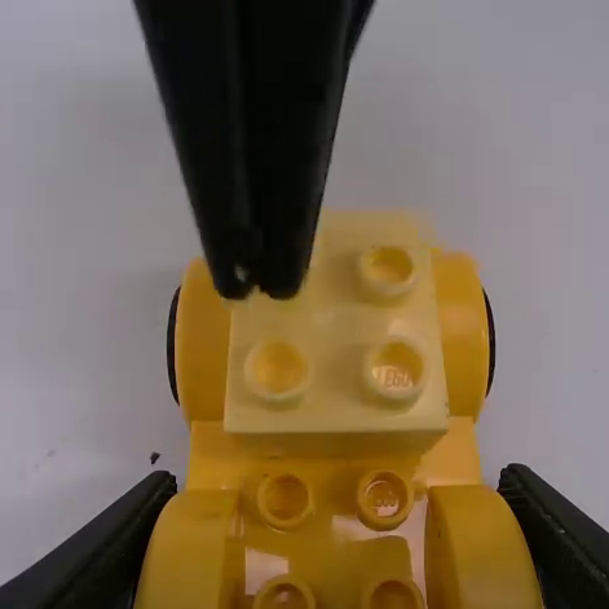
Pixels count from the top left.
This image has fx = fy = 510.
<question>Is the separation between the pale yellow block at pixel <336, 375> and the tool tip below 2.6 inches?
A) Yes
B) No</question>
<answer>A)</answer>
